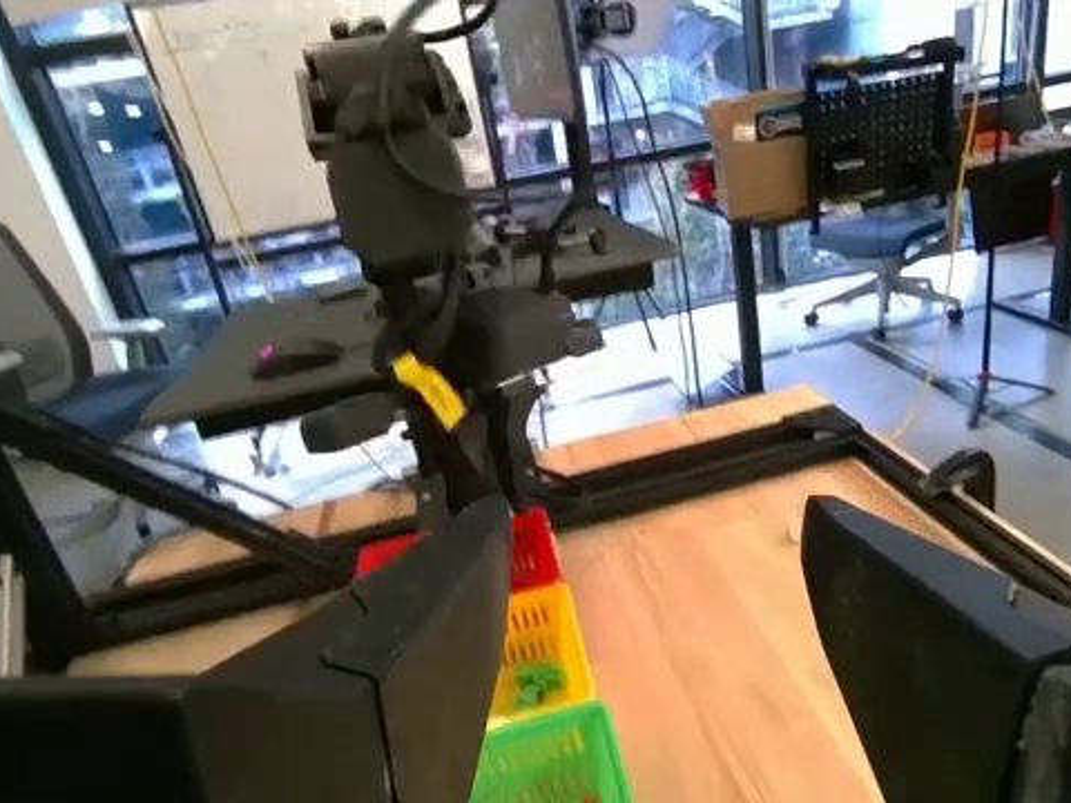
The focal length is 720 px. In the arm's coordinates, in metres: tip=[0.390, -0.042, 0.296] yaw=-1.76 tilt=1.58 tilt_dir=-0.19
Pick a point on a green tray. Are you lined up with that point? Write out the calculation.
Green tray: at (552, 761)
Spot straight below the gripper: below the image
Gap right in the image ≈ -0.079 m
Gap up in the image ≈ 0.211 m
Image right, in the arm's axes = (cos(yaw), sin(yaw)) = (cos(-1.76), sin(-1.76)) = (-0.188, -0.982)
Image up, in the arm's axes = (-sin(yaw), cos(yaw)) = (0.982, -0.188)
Move = gap right · image right + gap up · image up = -0.079 · (-0.188, -0.982) + 0.211 · (0.982, -0.188) = (0.222, 0.038) m
Target = tip + move = (0.390, -0.042) + (0.222, 0.038) = (0.612, -0.004) m
Length of the move = √(0.222² + 0.038²) = 0.225 m
Lined up (within 0.02 m)? 0.225 ≥ 0.02, so no
